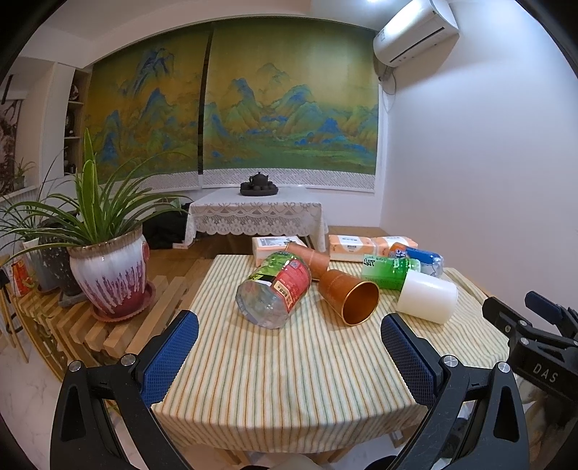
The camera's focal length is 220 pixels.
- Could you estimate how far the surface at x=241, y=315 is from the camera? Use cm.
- 32.8cm
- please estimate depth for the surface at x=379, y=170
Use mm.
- 1770mm
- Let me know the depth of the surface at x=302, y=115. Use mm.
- 1568mm
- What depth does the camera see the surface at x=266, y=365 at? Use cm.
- 24.1cm
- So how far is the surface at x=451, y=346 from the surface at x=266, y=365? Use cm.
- 27.6cm
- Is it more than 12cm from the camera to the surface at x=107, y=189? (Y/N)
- Y
